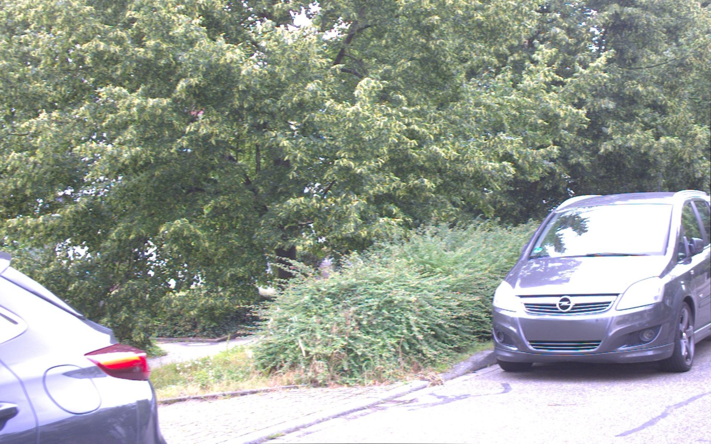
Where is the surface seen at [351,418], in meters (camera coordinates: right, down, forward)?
(-0.01, 1.51, 9.57)

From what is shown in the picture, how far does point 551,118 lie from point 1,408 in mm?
15264

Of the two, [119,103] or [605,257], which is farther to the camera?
[119,103]

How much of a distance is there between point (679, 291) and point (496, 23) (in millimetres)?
5338

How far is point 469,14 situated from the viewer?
586 inches

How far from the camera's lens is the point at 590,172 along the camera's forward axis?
23715mm

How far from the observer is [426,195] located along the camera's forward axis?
1552cm

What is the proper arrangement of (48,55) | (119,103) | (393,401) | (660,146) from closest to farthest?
1. (393,401)
2. (119,103)
3. (48,55)
4. (660,146)

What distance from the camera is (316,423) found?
9189 millimetres

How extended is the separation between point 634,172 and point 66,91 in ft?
37.0

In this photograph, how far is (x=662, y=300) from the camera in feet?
35.1

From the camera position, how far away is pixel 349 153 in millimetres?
14263

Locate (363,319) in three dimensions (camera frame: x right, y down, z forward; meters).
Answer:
(0.10, 0.94, 11.78)

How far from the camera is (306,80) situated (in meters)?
14.3

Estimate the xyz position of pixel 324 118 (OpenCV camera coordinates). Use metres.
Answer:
(-0.33, -1.11, 14.34)

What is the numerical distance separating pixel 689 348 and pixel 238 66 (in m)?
5.85

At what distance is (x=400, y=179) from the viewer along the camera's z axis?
48.1 feet

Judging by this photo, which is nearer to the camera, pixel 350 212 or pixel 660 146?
pixel 350 212

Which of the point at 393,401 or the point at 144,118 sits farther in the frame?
the point at 144,118

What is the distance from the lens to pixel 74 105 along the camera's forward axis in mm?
17558

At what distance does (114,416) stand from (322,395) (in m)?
6.98

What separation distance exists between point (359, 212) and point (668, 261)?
398cm

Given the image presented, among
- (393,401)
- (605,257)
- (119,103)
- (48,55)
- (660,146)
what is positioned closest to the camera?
(393,401)
